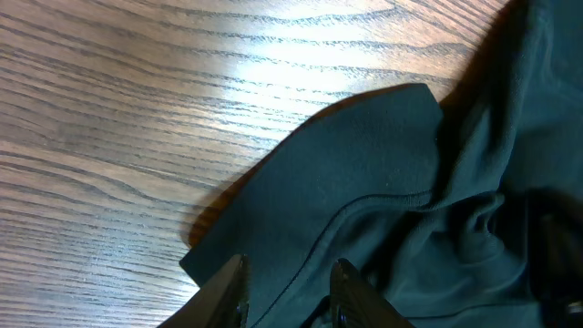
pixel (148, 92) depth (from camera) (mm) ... 136
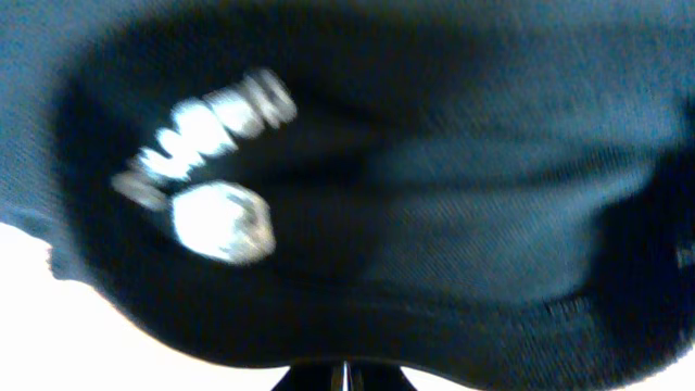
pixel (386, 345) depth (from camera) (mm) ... 85
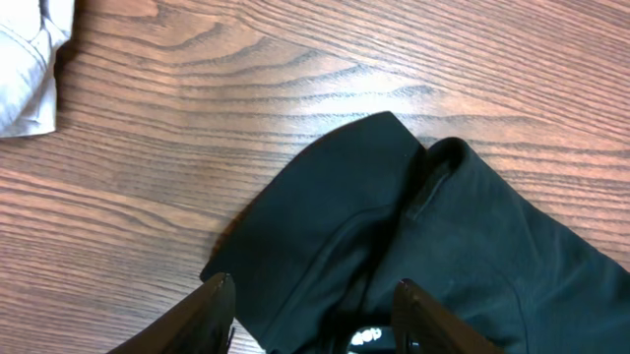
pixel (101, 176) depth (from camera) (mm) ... 202
